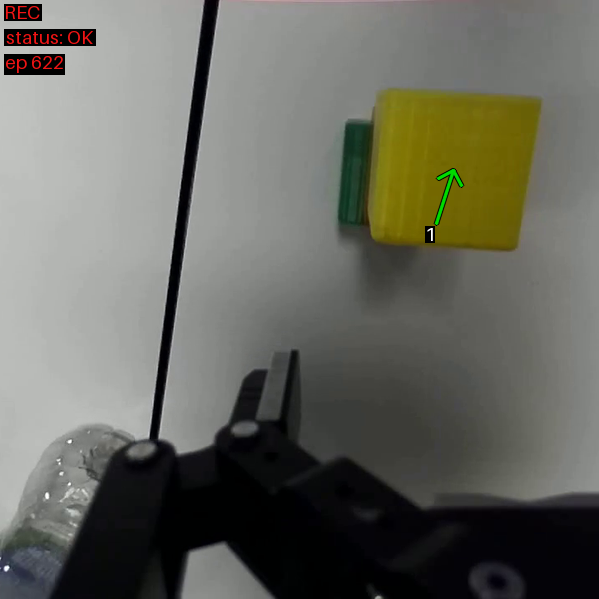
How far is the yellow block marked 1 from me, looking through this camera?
18.1 cm.
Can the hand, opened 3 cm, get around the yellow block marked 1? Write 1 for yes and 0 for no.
0
